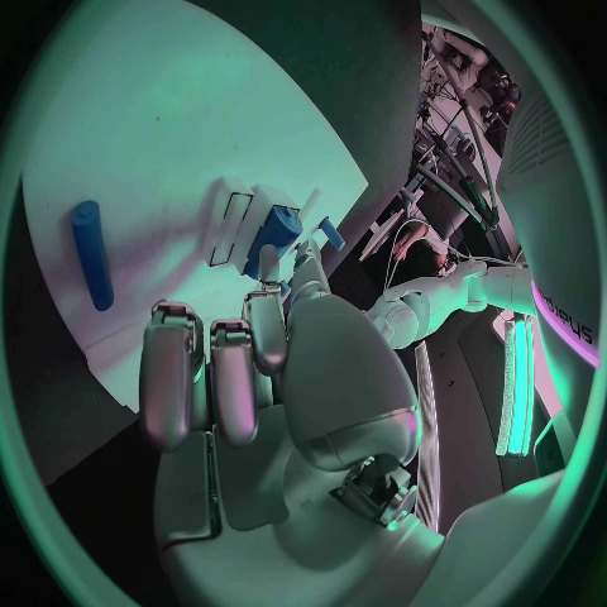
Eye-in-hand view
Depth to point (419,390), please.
199.9 cm.
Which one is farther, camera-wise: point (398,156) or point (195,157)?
Point (398,156).
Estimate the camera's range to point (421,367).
223.7 cm.
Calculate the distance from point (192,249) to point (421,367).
308.9 cm.
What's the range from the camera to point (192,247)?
11.0 cm.
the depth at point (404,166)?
35.4 cm.
